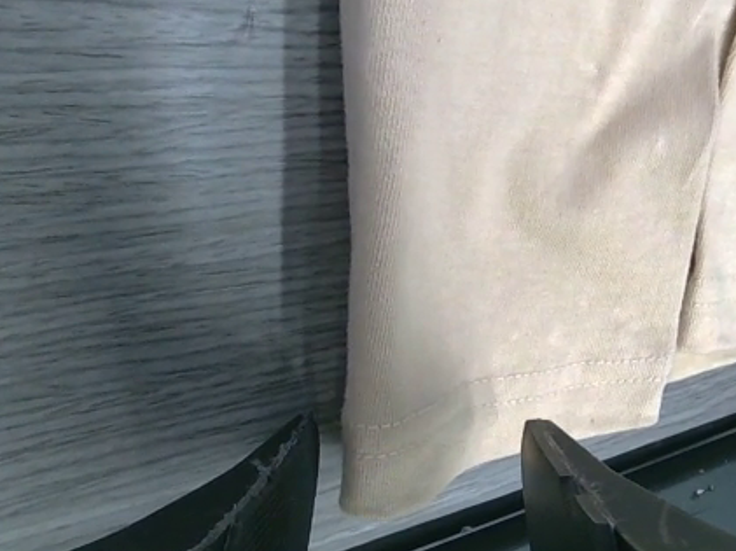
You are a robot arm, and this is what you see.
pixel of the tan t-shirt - (542,193)
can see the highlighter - No
